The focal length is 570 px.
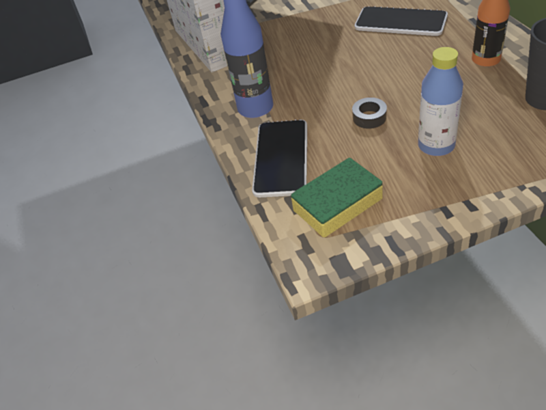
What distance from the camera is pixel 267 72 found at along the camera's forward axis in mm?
883

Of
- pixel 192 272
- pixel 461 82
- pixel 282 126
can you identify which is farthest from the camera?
pixel 192 272

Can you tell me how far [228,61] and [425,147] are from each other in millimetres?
315

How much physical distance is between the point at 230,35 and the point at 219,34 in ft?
0.574

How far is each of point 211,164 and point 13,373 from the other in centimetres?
89.7

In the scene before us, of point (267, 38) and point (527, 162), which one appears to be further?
point (267, 38)

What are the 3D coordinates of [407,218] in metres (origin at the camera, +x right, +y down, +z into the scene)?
(0.173, 0.017, 0.736)

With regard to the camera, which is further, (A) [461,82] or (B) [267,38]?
(B) [267,38]

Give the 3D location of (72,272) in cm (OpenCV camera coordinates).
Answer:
(-61.6, 20.8, 175.4)

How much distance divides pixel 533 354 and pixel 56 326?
126.8 centimetres

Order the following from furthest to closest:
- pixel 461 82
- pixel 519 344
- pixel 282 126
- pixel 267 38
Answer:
1. pixel 519 344
2. pixel 267 38
3. pixel 282 126
4. pixel 461 82

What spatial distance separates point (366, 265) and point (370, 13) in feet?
1.892

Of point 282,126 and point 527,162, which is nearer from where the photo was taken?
point 527,162

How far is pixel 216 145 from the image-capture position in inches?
34.83

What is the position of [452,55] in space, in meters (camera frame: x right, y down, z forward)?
(0.222, -0.186, 0.710)

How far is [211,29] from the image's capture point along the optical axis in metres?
0.970

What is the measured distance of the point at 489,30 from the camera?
88.2cm

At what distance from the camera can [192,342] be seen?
60.29 inches

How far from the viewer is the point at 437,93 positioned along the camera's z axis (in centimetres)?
73.1

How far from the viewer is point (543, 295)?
1.485m

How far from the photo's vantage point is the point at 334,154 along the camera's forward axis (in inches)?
32.86

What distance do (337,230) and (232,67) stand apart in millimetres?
304

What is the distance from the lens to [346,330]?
1.494m
